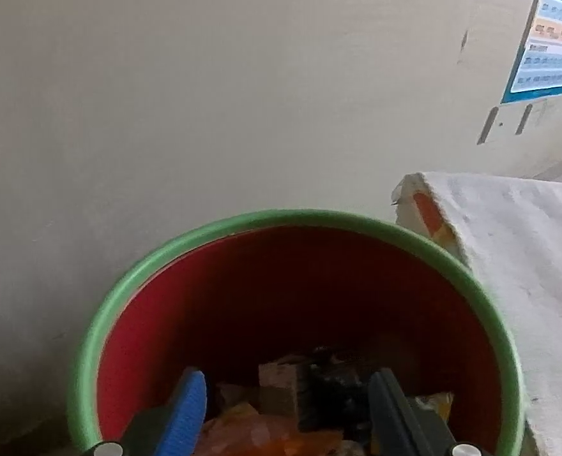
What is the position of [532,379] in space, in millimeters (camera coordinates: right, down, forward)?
(166, 94, 205)

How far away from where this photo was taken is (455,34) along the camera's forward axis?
447 mm

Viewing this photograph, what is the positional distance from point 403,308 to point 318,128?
0.810 ft

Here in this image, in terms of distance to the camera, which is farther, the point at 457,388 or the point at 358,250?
the point at 358,250

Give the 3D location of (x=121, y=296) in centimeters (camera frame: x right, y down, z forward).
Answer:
(-8.7, 3.5, 20.0)

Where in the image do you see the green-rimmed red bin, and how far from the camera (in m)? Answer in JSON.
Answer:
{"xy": [184, 254], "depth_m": 0.244}

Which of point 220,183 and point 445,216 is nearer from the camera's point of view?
point 445,216

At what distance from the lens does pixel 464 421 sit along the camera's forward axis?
19.9 cm

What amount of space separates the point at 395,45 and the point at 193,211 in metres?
0.299

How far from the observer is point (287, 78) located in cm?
36.8

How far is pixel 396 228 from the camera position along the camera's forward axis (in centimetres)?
25.5

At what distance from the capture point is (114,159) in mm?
320

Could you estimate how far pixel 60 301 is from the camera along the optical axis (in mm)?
374

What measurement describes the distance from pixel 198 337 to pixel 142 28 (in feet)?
0.796

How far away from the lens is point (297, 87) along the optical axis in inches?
15.07

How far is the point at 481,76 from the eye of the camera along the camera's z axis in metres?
0.543

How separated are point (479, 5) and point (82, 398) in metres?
0.598

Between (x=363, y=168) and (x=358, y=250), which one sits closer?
(x=358, y=250)
